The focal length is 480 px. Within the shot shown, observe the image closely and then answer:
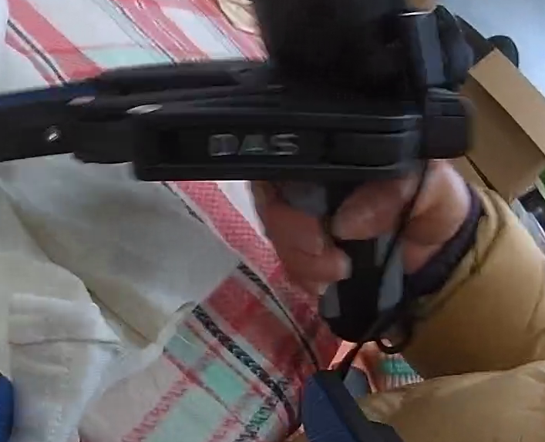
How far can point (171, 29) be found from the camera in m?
0.470

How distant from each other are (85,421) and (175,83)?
13.7cm

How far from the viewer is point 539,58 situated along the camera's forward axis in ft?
7.120

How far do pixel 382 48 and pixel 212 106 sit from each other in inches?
2.28

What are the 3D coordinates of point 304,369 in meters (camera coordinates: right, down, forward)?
(0.019, 0.080, 0.252)

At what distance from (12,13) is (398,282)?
30.8cm

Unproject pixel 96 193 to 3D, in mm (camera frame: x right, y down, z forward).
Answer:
(-76, -13, 197)

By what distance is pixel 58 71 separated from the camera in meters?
0.274

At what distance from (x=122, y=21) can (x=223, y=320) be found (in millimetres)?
302

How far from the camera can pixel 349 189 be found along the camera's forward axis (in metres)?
0.190

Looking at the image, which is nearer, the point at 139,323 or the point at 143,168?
the point at 143,168

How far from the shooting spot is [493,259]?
24.1 cm

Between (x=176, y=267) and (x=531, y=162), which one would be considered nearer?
(x=176, y=267)

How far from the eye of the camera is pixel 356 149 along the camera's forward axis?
129 mm

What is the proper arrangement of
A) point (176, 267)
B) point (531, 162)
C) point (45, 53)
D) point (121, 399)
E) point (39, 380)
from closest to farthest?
point (39, 380)
point (121, 399)
point (176, 267)
point (45, 53)
point (531, 162)

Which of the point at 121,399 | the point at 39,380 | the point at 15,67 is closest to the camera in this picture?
the point at 39,380

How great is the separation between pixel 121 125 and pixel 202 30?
0.467m

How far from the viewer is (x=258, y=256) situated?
0.947 feet

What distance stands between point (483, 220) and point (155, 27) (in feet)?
1.170

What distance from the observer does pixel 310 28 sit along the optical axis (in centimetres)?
15.4

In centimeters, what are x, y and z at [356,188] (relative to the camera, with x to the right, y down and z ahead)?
(3.4, -1.3, 19.0)

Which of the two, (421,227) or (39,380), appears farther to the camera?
(421,227)

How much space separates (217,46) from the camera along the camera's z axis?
53.7 centimetres
